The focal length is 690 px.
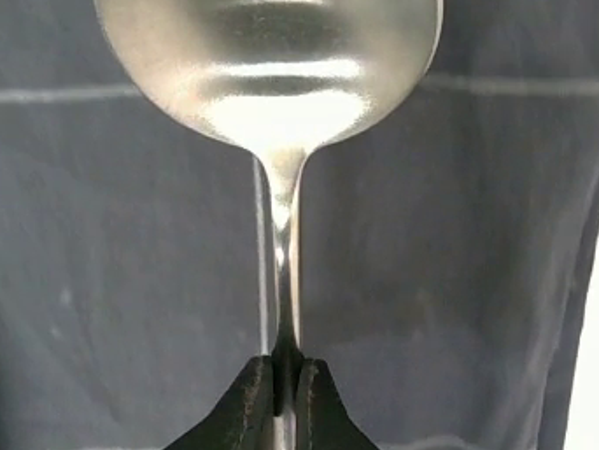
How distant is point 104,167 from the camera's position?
14.4 cm

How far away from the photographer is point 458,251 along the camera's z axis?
0.150 metres

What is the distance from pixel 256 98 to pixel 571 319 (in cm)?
9.3

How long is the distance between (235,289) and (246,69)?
0.057 meters

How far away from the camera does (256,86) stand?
0.379 ft

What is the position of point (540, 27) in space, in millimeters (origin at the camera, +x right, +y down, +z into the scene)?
(46, -37, 132)

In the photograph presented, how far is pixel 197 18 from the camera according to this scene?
0.369ft

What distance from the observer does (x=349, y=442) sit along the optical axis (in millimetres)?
93

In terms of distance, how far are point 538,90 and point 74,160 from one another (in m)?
0.094

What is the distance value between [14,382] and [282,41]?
107 mm

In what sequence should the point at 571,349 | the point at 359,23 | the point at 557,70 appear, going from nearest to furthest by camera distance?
the point at 359,23
the point at 557,70
the point at 571,349

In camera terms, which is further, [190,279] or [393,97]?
[190,279]

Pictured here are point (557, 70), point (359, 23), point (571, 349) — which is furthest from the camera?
point (571, 349)

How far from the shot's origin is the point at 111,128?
14.1cm

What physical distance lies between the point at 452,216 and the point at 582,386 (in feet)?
0.199

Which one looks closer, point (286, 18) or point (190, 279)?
point (286, 18)

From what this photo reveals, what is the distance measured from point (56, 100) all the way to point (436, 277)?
8.7 cm

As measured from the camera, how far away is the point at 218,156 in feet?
0.470

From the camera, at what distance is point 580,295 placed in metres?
0.156

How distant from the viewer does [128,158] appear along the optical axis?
0.470 ft

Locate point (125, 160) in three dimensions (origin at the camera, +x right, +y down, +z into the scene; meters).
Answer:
(-0.036, -0.013, 0.144)

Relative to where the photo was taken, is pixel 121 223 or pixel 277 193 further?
pixel 121 223

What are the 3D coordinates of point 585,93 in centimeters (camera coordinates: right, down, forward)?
(5.6, -2.6, 13.6)
